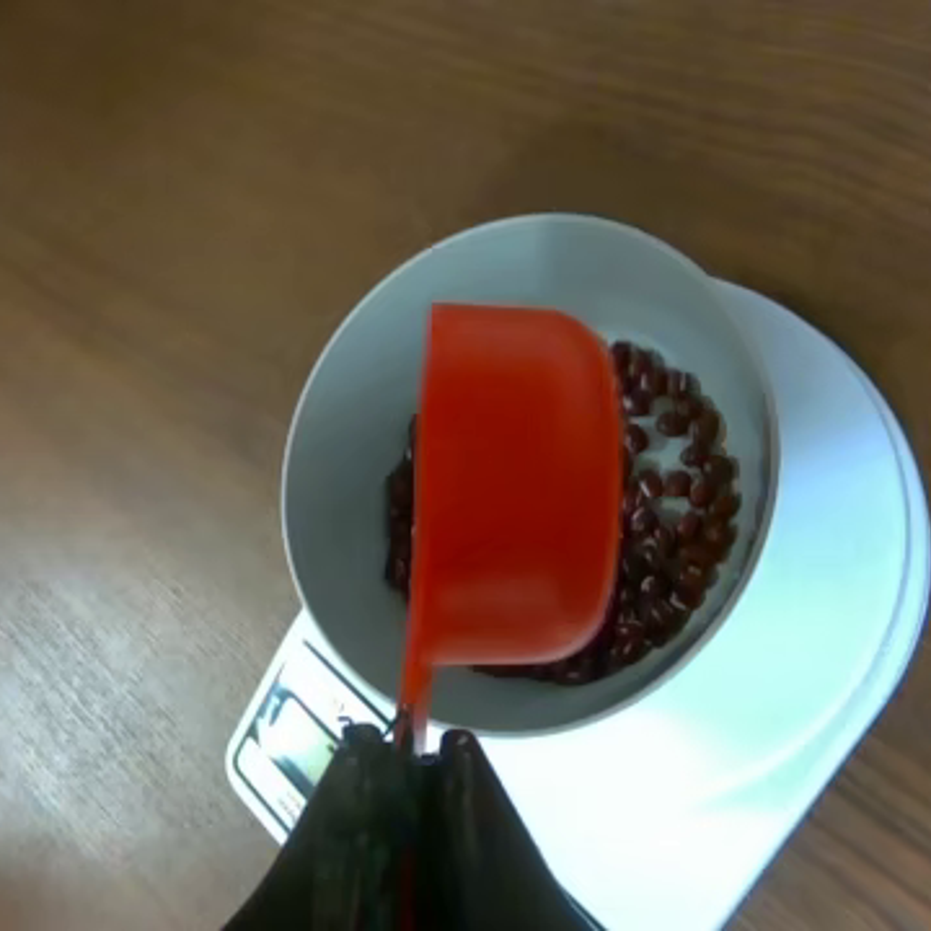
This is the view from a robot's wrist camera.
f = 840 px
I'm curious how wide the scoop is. 3.1 centimetres
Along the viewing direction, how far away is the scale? 20.6 centimetres
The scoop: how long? 5.8 centimetres
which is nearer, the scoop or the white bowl the scoop
